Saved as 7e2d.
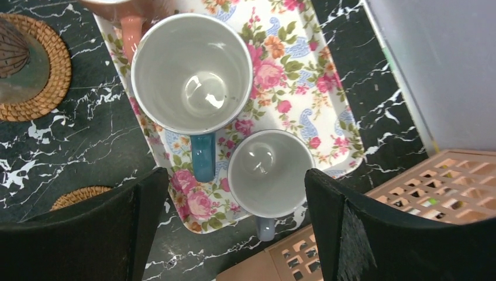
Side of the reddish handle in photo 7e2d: left.
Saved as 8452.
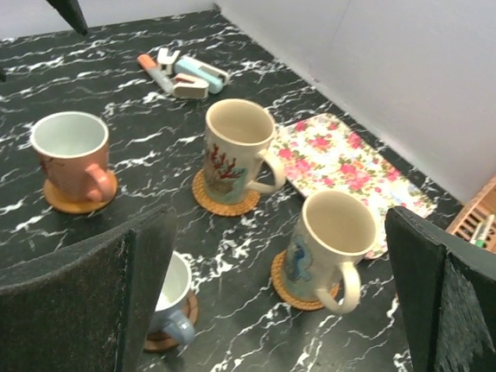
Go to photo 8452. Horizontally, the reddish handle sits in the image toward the left.
